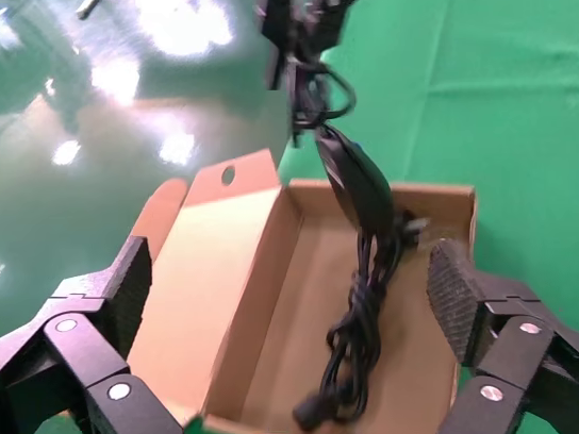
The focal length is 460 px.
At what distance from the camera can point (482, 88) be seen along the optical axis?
1.711ft

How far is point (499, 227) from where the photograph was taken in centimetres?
42.8

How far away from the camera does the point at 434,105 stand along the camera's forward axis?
20.89 inches

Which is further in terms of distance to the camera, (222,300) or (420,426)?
(222,300)

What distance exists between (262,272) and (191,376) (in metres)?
0.118

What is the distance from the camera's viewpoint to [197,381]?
42.1cm

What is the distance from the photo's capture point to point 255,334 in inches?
16.73

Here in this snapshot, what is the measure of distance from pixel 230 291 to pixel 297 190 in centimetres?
12.3

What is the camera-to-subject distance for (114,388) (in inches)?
3.44

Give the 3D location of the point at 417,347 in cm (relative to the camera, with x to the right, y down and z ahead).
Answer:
(10.6, 10.9, 39.0)

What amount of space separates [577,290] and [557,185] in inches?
4.07

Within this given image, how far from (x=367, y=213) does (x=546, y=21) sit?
361mm

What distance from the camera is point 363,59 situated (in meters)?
0.611

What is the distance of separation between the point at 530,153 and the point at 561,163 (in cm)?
2.8

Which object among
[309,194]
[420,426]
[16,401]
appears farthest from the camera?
[309,194]

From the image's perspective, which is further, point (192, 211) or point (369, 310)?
point (192, 211)

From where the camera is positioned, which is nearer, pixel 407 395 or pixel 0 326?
pixel 407 395

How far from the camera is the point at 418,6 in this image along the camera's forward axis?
0.632 metres

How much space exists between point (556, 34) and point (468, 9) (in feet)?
0.374

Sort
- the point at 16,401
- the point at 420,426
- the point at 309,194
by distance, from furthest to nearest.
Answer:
the point at 309,194 > the point at 420,426 > the point at 16,401

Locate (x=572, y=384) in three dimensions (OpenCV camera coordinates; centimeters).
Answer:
(6.1, 3.7, 10.3)

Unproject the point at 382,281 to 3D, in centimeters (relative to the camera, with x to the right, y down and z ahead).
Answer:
(8.1, 5.7, 41.4)

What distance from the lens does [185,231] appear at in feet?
1.752
